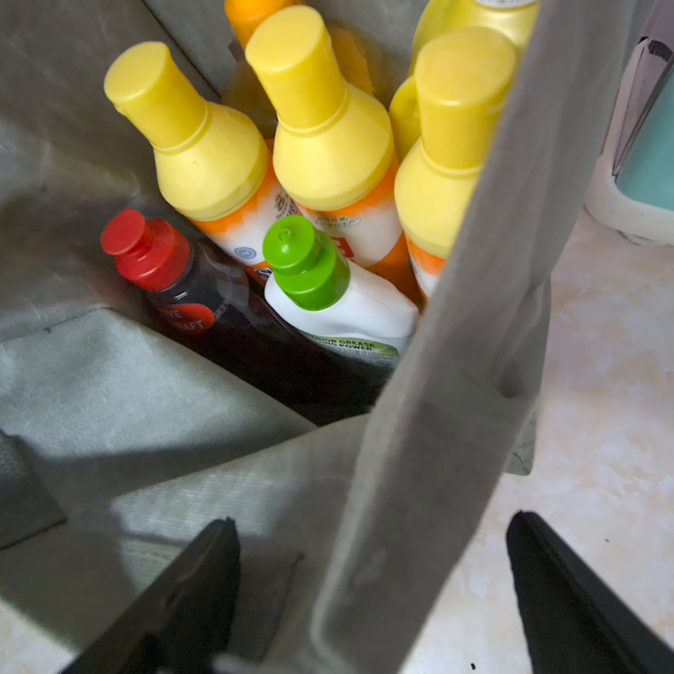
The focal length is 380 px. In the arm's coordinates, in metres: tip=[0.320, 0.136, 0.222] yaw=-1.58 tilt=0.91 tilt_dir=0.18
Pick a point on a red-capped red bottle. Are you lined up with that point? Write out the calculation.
Red-capped red bottle: pixel (195, 284)
Going straight down, the gripper lands at: (440, 518)
Gap right in the image ≈ -0.103 m
Gap up in the image ≈ 0.100 m
Image right, in the arm's axes = (cos(yaw), sin(yaw)) = (cos(-1.58), sin(-1.58)) = (-0.009, -1.000)
Image up, in the arm's axes = (-sin(yaw), cos(yaw)) = (1.000, -0.009)
Move = gap right × image right + gap up × image up = -0.103 × (-0.009, -1.000) + 0.100 × (1.000, -0.009) = (0.101, 0.102) m
New position = tip + move = (0.320, 0.136) + (0.101, 0.102) = (0.421, 0.238) m
Length of the move = √(0.101² + 0.102²) = 0.144 m
Lined up (within 0.02 m)? 0.144 ≥ 0.02, so no
